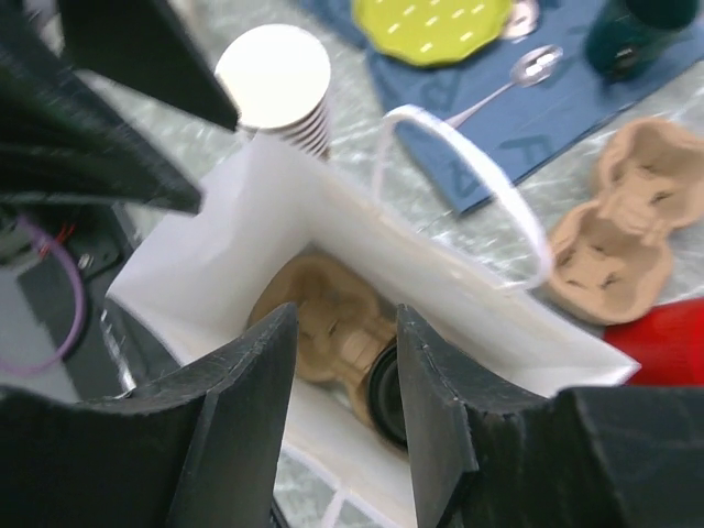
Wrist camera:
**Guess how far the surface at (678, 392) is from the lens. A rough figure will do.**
3 centimetres.

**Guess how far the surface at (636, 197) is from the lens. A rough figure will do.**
41 centimetres.

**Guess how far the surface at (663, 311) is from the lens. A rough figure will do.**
38 centimetres.

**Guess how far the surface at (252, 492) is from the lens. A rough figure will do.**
9 centimetres.

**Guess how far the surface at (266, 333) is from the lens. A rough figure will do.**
11 centimetres.

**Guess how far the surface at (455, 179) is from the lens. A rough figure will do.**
48 centimetres.

